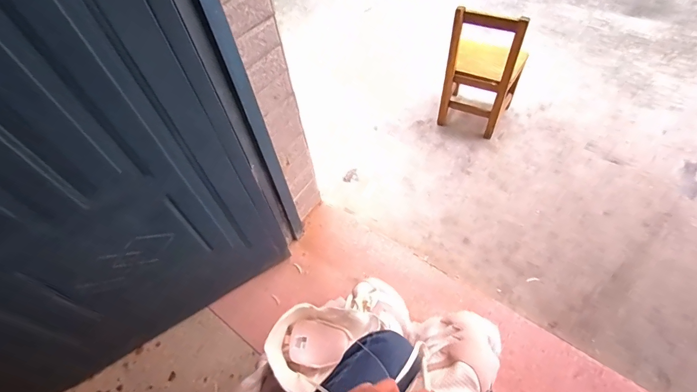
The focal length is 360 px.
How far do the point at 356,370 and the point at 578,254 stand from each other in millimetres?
938

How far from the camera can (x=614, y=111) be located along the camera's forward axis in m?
1.573

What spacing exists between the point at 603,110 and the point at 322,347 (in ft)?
5.404

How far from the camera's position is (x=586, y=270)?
3.511ft

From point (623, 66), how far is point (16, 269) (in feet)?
8.284

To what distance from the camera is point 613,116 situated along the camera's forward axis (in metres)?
1.555

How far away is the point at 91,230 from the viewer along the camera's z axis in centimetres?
76.8

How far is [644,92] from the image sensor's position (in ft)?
5.496

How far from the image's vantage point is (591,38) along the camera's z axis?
6.855 feet

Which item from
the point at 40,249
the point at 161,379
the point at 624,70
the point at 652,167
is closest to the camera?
the point at 40,249

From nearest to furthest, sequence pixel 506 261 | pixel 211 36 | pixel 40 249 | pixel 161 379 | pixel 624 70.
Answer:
pixel 211 36 → pixel 40 249 → pixel 161 379 → pixel 506 261 → pixel 624 70

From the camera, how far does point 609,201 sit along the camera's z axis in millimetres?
1252

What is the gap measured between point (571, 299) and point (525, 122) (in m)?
0.857

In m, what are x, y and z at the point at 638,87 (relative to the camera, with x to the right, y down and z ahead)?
(1.422, -0.533, 1.708)

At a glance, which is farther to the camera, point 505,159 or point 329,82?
point 329,82

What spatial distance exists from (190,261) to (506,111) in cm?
144.7

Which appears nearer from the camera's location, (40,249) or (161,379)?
(40,249)

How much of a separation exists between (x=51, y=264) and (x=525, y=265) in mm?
1221

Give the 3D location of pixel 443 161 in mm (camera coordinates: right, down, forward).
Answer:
(388, -142, 1438)

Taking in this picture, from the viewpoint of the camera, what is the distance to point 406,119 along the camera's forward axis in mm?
1599

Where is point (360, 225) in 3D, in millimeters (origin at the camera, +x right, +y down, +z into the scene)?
(42, 101, 1210)

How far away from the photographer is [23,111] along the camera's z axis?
630 millimetres

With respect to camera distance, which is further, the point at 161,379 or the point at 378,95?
the point at 378,95
